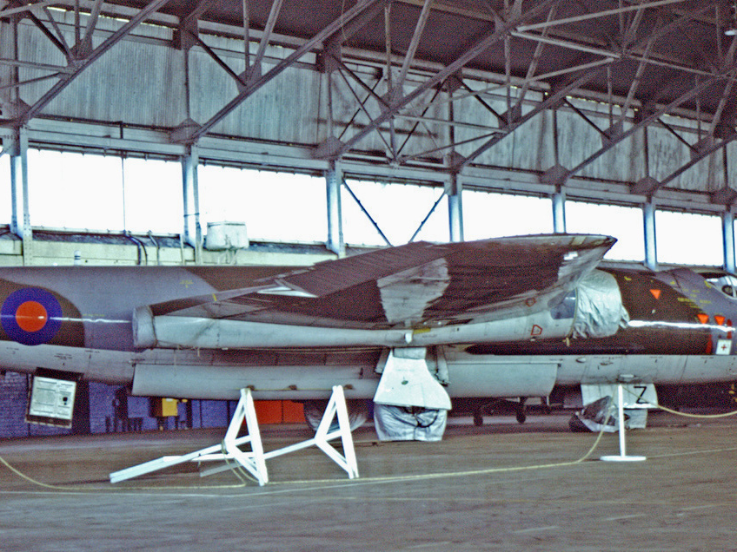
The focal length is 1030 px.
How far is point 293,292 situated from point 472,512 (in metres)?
6.29

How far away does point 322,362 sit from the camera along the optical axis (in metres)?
17.0

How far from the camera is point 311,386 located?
1697cm

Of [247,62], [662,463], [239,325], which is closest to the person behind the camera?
[662,463]

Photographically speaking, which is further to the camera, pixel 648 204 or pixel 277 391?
pixel 648 204

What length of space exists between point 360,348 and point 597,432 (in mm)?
5713

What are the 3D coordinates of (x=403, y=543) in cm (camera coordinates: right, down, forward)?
(24, 181, 696)

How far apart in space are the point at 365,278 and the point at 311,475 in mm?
2549

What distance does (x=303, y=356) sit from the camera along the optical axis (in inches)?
664

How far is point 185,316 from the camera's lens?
617 inches

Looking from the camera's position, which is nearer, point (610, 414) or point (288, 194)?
point (610, 414)

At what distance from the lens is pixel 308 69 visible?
29.7 meters

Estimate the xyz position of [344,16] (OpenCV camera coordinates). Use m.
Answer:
(-0.55, -5.72, 23.14)

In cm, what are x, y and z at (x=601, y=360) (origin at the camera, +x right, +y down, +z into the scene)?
(409, 151, 1868)

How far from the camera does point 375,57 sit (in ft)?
99.5

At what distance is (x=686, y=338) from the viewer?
62.8 feet

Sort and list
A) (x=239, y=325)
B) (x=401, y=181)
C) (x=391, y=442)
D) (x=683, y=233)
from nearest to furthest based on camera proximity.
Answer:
(x=239, y=325) < (x=391, y=442) < (x=401, y=181) < (x=683, y=233)

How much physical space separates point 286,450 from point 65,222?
16.1 m

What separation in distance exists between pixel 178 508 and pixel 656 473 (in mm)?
5383

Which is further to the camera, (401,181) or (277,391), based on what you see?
(401,181)

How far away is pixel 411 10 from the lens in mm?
29593

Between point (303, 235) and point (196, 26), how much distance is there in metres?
6.59

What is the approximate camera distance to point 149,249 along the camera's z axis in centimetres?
2673
